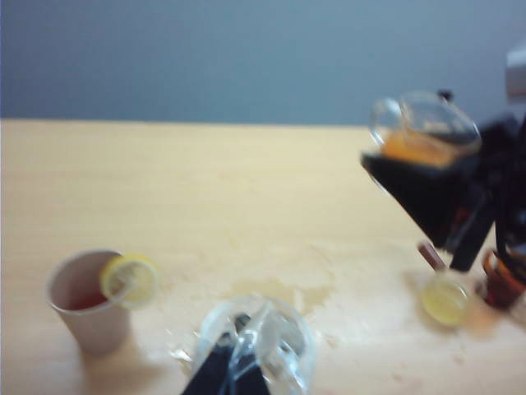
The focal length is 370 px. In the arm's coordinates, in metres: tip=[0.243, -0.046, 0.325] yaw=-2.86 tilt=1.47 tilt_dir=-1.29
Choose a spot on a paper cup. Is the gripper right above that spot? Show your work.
Paper cup: at (85, 300)
Going straight down, the gripper lands: below the picture
Error right in the picture ~ -0.166 m
Error up in the picture ~ 0.199 m
Picture right, in the arm's axes = (cos(yaw), sin(yaw)) = (cos(-2.86), sin(-2.86)) = (-0.961, -0.278)
Picture up, in the arm's axes = (-sin(yaw), cos(yaw)) = (0.278, -0.961)
Move = error right * picture right + error up * picture up = -0.166 * (-0.961, -0.278) + 0.199 * (0.278, -0.961) = (0.215, -0.145) m
Target = tip + move = (0.243, -0.046) + (0.215, -0.145) = (0.458, -0.191) m
Distance to move = sqrt(0.215**2 + (-0.145)**2) = 0.259 m
Lined up (within 0.02 m)? 0.259 >= 0.02, so no
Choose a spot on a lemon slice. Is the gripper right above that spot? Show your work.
Lemon slice: at (129, 281)
Going straight down, the gripper lands: below the picture
Error right in the picture ~ -0.111 m
Error up in the picture ~ 0.186 m
Picture right, in the arm's axes = (cos(yaw), sin(yaw)) = (cos(-2.86), sin(-2.86)) = (-0.961, -0.278)
Picture up, in the arm's axes = (-sin(yaw), cos(yaw)) = (0.278, -0.961)
Move = error right * picture right + error up * picture up = -0.111 * (-0.961, -0.278) + 0.186 * (0.278, -0.961) = (0.158, -0.148) m
Target = tip + move = (0.243, -0.046) + (0.158, -0.148) = (0.401, -0.194) m
Distance to move = sqrt(0.158**2 + (-0.148)**2) = 0.216 m
Lined up (within 0.02 m)? 0.216 >= 0.02, so no
